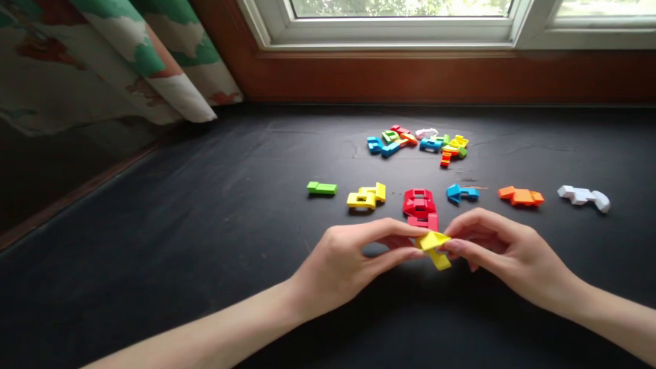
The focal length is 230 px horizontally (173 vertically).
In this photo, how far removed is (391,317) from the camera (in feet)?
0.722

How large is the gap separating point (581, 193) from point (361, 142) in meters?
0.346

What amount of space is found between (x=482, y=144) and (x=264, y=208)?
37.6 cm

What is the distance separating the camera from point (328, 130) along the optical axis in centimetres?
46.8

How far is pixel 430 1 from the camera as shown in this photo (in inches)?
110.81

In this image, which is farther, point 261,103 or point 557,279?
point 261,103

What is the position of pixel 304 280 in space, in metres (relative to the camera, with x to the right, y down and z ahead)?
(-0.014, 0.097, 0.208)

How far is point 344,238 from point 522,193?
244 mm

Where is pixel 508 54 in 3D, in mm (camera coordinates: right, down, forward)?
(350, -343, 347)

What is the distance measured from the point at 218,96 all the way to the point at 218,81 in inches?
1.74

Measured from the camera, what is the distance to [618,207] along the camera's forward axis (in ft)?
0.739

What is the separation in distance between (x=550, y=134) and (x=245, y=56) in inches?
26.19

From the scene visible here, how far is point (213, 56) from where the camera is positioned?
0.484 m

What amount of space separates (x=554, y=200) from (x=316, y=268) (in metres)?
0.315

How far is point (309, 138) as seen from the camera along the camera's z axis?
18.14 inches

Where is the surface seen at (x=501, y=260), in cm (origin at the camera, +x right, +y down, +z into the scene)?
(14.3, 8.7, 17.9)

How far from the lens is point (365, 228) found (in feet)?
0.659

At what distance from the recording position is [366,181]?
35.1 cm

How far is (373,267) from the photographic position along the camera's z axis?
206 mm
